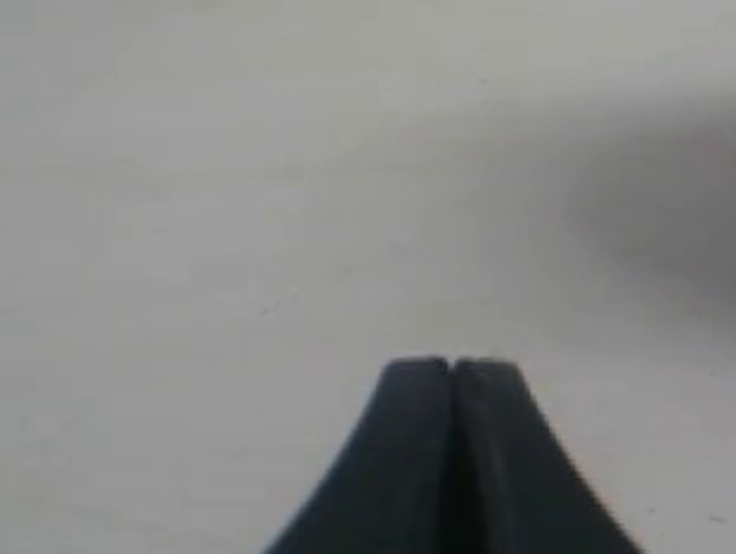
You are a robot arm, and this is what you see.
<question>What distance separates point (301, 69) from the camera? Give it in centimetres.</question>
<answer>approximately 47.8 centimetres</answer>
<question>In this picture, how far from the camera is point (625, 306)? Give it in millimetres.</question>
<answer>approximately 365 millimetres</answer>
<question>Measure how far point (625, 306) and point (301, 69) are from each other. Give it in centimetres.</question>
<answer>approximately 18.3 centimetres</answer>
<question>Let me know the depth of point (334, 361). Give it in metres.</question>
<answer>approximately 0.355 metres</answer>
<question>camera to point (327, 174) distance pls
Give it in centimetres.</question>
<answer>approximately 42.4 centimetres</answer>
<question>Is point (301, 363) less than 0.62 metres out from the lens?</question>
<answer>yes</answer>
